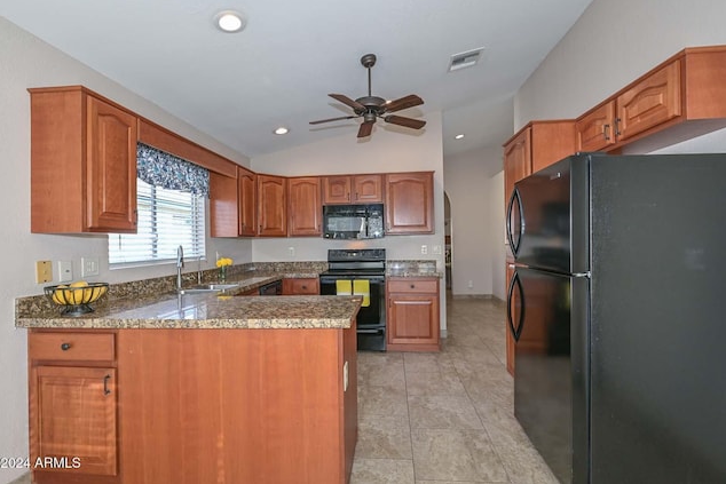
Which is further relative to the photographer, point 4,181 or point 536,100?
point 536,100

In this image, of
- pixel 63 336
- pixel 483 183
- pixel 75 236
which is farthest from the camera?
pixel 483 183

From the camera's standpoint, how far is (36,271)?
5.95 feet

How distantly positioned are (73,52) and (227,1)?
988mm

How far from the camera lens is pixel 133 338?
1651 mm

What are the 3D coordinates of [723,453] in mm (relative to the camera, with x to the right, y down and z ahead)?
(1538, 904, 1455)

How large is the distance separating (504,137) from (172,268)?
582 centimetres

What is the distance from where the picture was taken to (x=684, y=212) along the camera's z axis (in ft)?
4.78

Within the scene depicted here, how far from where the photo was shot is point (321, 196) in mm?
4297

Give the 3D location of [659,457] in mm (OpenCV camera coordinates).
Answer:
(1286, 935, 1480)

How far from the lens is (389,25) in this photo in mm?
2348

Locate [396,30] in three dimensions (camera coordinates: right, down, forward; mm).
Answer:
(242, -1507, 2424)

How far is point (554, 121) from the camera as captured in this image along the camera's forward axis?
8.27ft

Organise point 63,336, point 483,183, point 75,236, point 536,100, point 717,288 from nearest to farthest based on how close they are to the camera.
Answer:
1. point 717,288
2. point 63,336
3. point 75,236
4. point 536,100
5. point 483,183

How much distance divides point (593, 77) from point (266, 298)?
296cm

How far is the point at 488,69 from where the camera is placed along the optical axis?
3431mm

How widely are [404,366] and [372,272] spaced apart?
45.2 inches

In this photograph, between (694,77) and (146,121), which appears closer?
(694,77)

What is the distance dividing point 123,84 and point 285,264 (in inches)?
109

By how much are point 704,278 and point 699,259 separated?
0.09 m

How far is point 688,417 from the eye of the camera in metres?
1.46

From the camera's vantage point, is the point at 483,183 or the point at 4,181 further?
the point at 483,183

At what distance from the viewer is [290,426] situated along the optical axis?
1.58m
